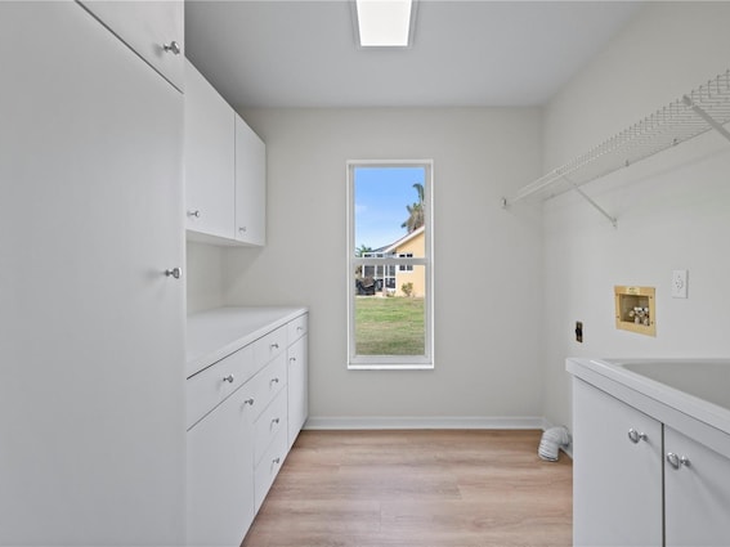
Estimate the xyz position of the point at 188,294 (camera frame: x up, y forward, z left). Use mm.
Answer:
(-124, 2606, 1057)

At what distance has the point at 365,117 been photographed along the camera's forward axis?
3.16 metres

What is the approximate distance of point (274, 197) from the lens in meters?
3.20

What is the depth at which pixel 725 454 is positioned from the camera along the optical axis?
2.47ft

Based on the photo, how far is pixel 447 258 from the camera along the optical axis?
10.4 ft

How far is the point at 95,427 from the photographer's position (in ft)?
2.68

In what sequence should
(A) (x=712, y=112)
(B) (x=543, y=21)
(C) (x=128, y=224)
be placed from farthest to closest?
(B) (x=543, y=21) > (A) (x=712, y=112) > (C) (x=128, y=224)

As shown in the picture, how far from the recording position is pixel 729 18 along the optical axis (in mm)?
1436

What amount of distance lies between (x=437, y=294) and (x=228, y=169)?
5.54 ft

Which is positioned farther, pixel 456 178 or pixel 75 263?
pixel 456 178

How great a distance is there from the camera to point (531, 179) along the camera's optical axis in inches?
123

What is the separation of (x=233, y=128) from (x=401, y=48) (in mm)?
1035

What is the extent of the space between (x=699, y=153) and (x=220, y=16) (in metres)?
2.17

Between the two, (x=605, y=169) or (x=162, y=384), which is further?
(x=605, y=169)

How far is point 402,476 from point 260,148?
233 cm

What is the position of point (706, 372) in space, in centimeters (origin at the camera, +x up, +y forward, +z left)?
(-30, 125, -104)

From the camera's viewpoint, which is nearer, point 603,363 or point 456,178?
point 603,363

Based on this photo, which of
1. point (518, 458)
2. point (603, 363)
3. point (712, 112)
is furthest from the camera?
point (518, 458)

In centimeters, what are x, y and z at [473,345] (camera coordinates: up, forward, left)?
(-54, 316, -82)

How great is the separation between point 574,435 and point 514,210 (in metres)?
2.08

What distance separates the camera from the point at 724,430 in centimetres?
76

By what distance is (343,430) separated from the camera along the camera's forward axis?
312 centimetres

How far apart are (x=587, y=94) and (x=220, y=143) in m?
2.09
